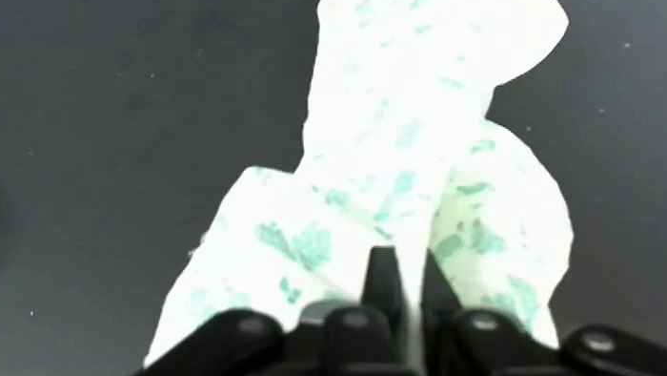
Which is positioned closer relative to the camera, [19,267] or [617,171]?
[617,171]

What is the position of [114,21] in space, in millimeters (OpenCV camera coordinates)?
(-116, -88, 363)

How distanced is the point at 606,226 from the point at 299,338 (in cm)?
29.8

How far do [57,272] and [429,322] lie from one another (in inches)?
13.46

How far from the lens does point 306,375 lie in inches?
4.57

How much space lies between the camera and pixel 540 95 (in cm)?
35.8

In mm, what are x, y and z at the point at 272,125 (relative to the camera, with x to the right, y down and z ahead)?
(-33, -34, 376)

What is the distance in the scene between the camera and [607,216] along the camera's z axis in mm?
377

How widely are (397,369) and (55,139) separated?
0.336m

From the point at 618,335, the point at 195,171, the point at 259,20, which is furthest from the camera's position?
the point at 195,171

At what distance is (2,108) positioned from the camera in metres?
0.386

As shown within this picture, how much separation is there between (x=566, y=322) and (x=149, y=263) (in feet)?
0.796

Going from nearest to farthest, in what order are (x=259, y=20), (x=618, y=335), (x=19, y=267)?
(x=618, y=335) < (x=259, y=20) < (x=19, y=267)

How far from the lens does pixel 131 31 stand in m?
0.365

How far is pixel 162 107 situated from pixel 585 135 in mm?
220

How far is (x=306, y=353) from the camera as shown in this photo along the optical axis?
0.118 meters

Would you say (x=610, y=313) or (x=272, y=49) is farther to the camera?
(x=610, y=313)

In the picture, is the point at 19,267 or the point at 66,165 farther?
the point at 19,267

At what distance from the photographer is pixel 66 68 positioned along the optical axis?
14.76 inches

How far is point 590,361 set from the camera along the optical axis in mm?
119

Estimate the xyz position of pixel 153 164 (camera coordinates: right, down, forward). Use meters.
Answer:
(-0.102, -0.013, 0.390)

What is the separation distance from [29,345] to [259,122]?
0.734 ft

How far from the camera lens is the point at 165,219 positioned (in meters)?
0.402
